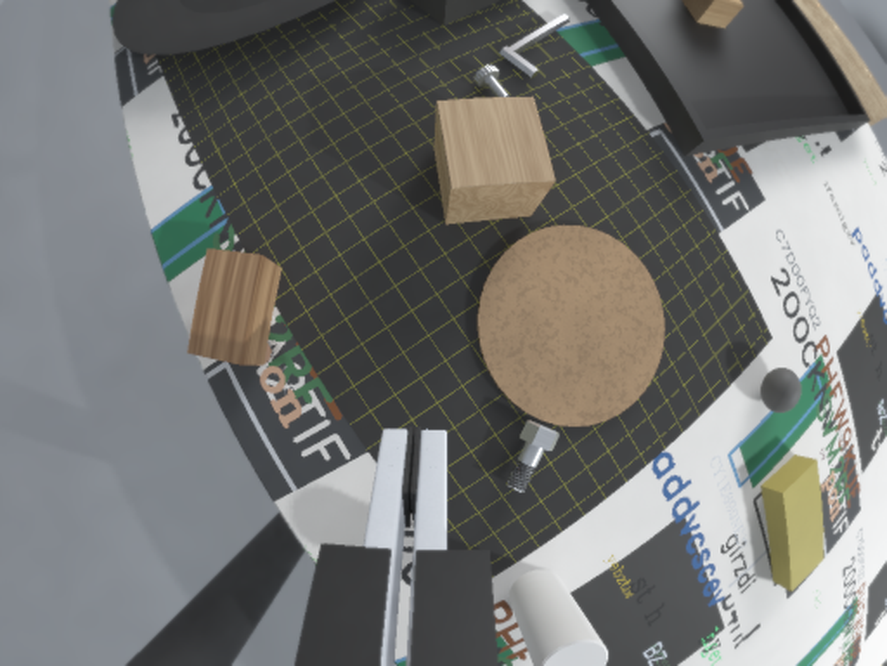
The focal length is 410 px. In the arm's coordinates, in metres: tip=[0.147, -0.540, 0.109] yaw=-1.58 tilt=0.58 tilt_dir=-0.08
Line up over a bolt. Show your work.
Bolt: at (530, 453)
Spot straight below the gripper: (418, 426)
Offset right in the image ≈ 0.052 m
Offset up in the image ≈ -0.012 m
Image right, in the arm's axes = (cos(yaw), sin(yaw)) = (cos(-1.58), sin(-1.58)) = (-0.009, -1.000)
Image up, in the arm's axes = (-sin(yaw), cos(yaw)) = (1.000, -0.009)
Move = offset right × image right + offset up × image up = 0.052 × (-0.009, -1.000) + (-0.012) × (1.000, -0.009) = (-0.012, -0.052) m
New position = tip + move = (0.147, -0.540) + (-0.012, -0.052) = (0.135, -0.592) m
Distance to move = √((-0.012)² + (-0.052)²) = 0.053 m
Already lined up (within 0.02 m)? 0.053 ≥ 0.02, so no
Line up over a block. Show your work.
Block: at (234, 307)
Spot straight below the gripper: (418, 426)
Offset right in the image ≈ -0.081 m
Offset up in the image ≈ 0.053 m
Image right, in the arm's axes = (cos(yaw), sin(yaw)) = (cos(-1.58), sin(-1.58)) = (-0.009, -1.000)
Image up, in the arm's axes = (-sin(yaw), cos(yaw)) = (1.000, -0.009)
Move = offset right × image right + offset up × image up = -0.081 × (-0.009, -1.000) + 0.053 × (1.000, -0.009) = (0.054, 0.081) m
New position = tip + move = (0.147, -0.540) + (0.054, 0.081) = (0.201, -0.459) m
Distance to move = √(0.054² + 0.081²) = 0.097 m
Already lined up (within 0.02 m)? 0.097 ≥ 0.02, so no
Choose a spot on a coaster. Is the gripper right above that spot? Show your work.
Coaster: at (570, 325)
Spot straight below the gripper: (418, 426)
Offset right in the image ≈ 0.075 m
Offset up in the image ≈ 0.049 m
Image right, in the arm's axes = (cos(yaw), sin(yaw)) = (cos(-1.58), sin(-1.58)) = (-0.009, -1.000)
Image up, in the arm's axes = (-sin(yaw), cos(yaw)) = (1.000, -0.009)
Move = offset right × image right + offset up × image up = 0.075 × (-0.009, -1.000) + 0.049 × (1.000, -0.009) = (0.048, -0.075) m
New position = tip + move = (0.147, -0.540) + (0.048, -0.075) = (0.195, -0.615) m
Distance to move = √(0.048² + (-0.075)²) = 0.089 m
Lined up (within 0.02 m)? 0.089 ≥ 0.02, so no
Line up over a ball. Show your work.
Ball: at (780, 389)
Spot straight below the gripper: (418, 426)
Offset right in the image ≈ 0.206 m
Offset up in the image ≈ 0.013 m
Image right, in the arm's axes = (cos(yaw), sin(yaw)) = (cos(-1.58), sin(-1.58)) = (-0.009, -1.000)
Image up, in the arm's axes = (-sin(yaw), cos(yaw)) = (1.000, -0.009)
Move = offset right × image right + offset up × image up = 0.206 × (-0.009, -1.000) + 0.013 × (1.000, -0.009) = (0.011, -0.206) m
New position = tip + move = (0.147, -0.540) + (0.011, -0.206) = (0.158, -0.746) m
Distance to move = √(0.011² + (-0.206)²) = 0.206 m
Already lined up (within 0.02 m)? 0.206 ≥ 0.02, so no
